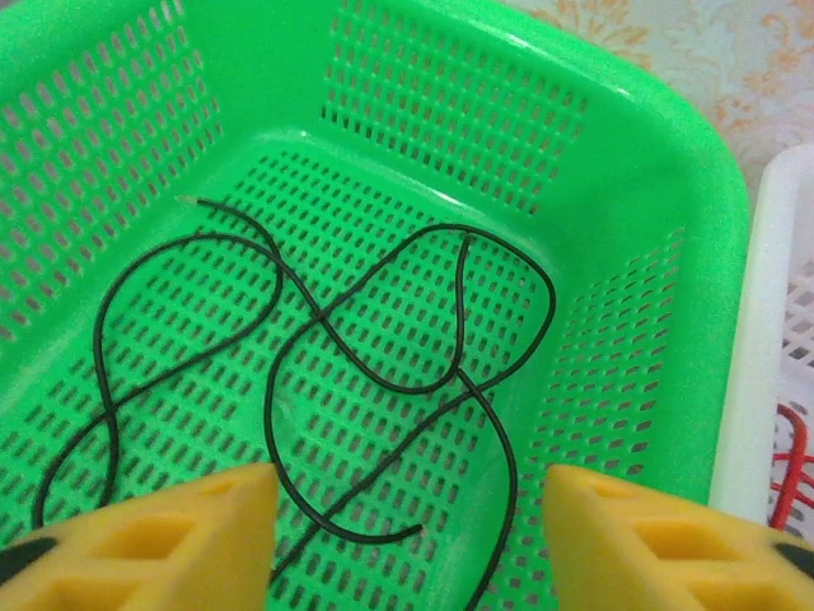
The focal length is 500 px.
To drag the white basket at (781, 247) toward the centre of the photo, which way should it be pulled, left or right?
Left.
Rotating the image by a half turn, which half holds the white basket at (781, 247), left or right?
Left.
